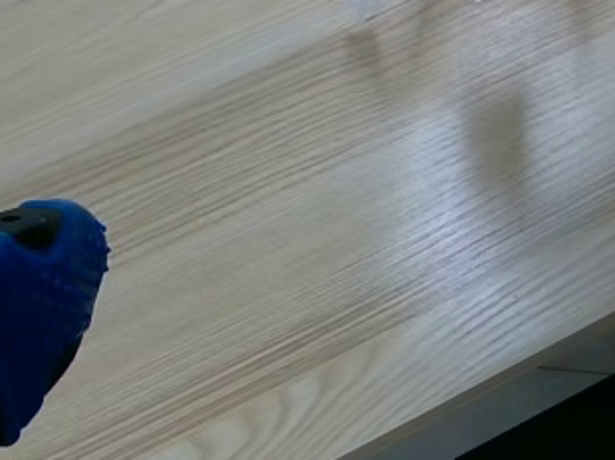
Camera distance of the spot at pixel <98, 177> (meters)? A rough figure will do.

0.38 meters

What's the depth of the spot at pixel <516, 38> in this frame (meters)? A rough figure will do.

0.38 meters

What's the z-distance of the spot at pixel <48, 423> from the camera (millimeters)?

319 millimeters

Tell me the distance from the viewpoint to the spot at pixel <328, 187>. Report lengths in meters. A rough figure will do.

0.35 meters

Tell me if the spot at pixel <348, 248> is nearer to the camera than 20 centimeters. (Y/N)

N

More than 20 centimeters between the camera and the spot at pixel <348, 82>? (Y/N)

Y

